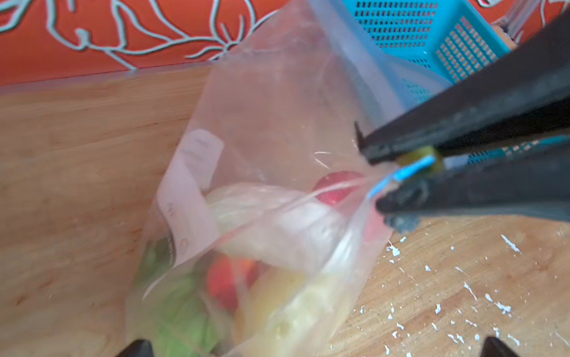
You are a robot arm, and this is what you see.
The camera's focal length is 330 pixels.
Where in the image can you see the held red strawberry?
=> I can't see the held red strawberry here.
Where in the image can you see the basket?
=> [411, 19]
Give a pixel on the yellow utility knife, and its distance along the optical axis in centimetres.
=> I'd need a view that shows the yellow utility knife, and this one doesn't.
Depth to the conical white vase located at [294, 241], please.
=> I can't tell, because I don't see any conical white vase.
